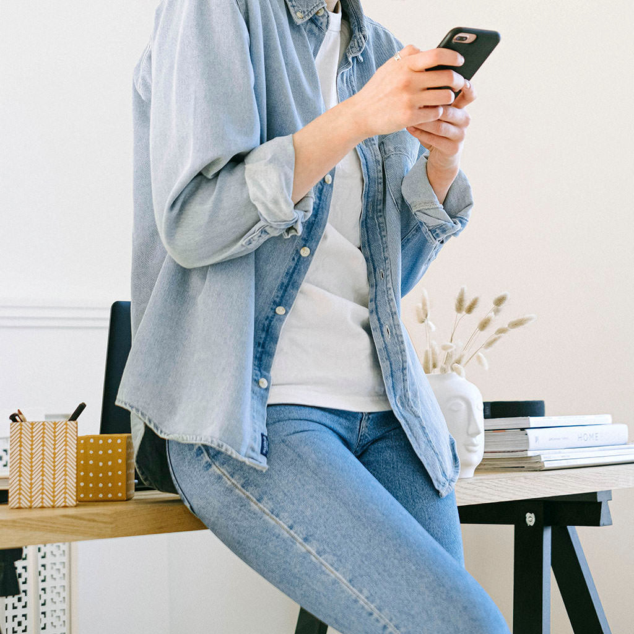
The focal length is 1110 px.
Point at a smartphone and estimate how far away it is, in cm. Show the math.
Pixel: (468, 50)
Edges: (429, 88), (487, 30)
Span in the image = sqrt((487 - 429)^2 + (88 - 30)^2) = 82 px
Physical span ≈ 10.8 cm
Depth = focal length * physical span / span in the image = 1110 * 10.8 / 82 = 146.2 cm
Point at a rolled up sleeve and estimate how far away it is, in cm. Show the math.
Pixel: (430, 203)
Edges: (410, 168), (462, 230)
Span in the image = sqrt((462 - 410)^2 + (230 - 168)^2) = 81 px
Physical span ≈ 12.1 cm
Depth = focal length * physical span / span in the image = 1110 * 12.1 / 81 = 165.8 cm
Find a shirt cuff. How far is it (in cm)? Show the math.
Pixel: (275, 190)
Edges: (270, 139), (278, 234)
Span in the image = sqrt((278 - 270)^2 + (234 - 139)^2) = 95 px
Physical span ≈ 12.1 cm
Depth = focal length * physical span / span in the image = 1110 * 12.1 / 95 = 141.4 cm
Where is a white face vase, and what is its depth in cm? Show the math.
Pixel: (461, 417)
Edges: (449, 373), (472, 475)
Span in the image = sqrt((472 - 449)^2 + (475 - 373)^2) = 105 px
Physical span ≈ 19.0 cm
Depth = focal length * physical span / span in the image = 1110 * 19.0 / 105 = 200.9 cm
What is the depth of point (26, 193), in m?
2.846
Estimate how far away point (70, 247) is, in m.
2.896
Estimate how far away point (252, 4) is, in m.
1.519
